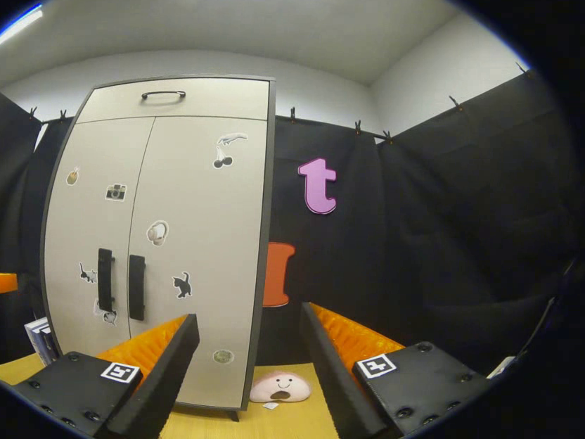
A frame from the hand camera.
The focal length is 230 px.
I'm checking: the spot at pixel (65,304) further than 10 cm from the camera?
yes
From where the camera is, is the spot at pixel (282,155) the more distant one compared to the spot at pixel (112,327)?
yes
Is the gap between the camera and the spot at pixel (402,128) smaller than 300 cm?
yes
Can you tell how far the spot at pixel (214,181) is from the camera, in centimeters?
45.5
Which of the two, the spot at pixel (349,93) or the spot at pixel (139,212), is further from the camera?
spot at pixel (349,93)
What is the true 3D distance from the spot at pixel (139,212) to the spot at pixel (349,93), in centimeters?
255.4
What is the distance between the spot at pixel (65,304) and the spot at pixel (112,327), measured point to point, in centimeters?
15.6
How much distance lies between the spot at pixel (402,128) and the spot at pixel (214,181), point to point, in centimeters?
198.1
